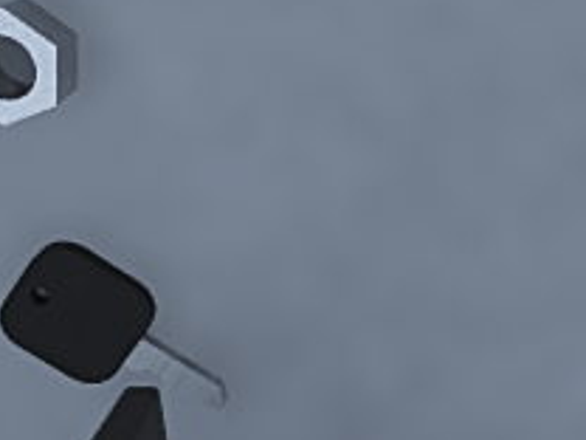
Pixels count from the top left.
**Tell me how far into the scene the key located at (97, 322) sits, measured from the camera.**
20.3 cm

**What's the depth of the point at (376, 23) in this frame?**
17.0 cm

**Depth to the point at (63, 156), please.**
19.2 cm

